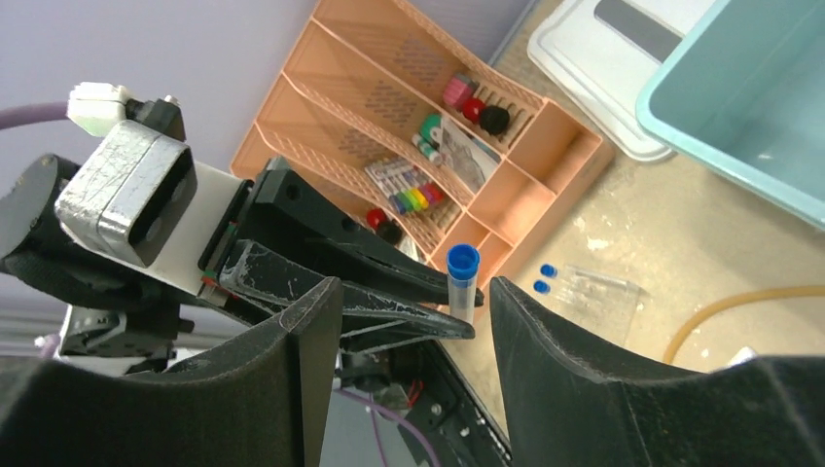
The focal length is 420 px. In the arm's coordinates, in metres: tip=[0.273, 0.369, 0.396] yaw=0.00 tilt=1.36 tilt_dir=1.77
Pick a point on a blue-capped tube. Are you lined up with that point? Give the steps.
Blue-capped tube: pixel (462, 255)
Spot straight below the gripper: (683, 364)
Gap right in the image: about 0.001 m
Gap up in the image: about 0.017 m
Image right, in the arm's axes = (cos(yaw), sin(yaw)) = (cos(0.00), sin(0.00)) = (1.000, 0.000)
Image up, in the arm's axes = (-sin(yaw), cos(yaw)) = (0.000, 1.000)
Move = gap right * image right + gap up * image up = 0.001 * (1.000, 0.000) + 0.017 * (0.000, 1.000) = (0.001, 0.017) m
New position = tip + move = (0.273, 0.369) + (0.001, 0.017) = (0.274, 0.386) m
Distance to move = sqrt(0.001^2 + 0.017^2) = 0.017 m
Lined up (within 0.02 m)? 0.017 < 0.02, so yes
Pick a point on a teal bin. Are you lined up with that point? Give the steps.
Teal bin: pixel (732, 97)
Spot straight below the gripper: (683, 364)
Gap right in the image: about 0.102 m
Gap up in the image: about 0.221 m
Image right, in the arm's axes = (cos(yaw), sin(yaw)) = (cos(0.00), sin(0.00)) = (1.000, 0.000)
Image up, in the arm's axes = (-sin(yaw), cos(yaw)) = (0.000, 1.000)
Move = gap right * image right + gap up * image up = 0.102 * (1.000, 0.000) + 0.221 * (0.000, 1.000) = (0.102, 0.221) m
New position = tip + move = (0.273, 0.369) + (0.102, 0.221) = (0.375, 0.590) m
Distance to move = sqrt(0.102^2 + 0.221^2) = 0.243 m
Lined up (within 0.02 m)? 0.243 >= 0.02, so no
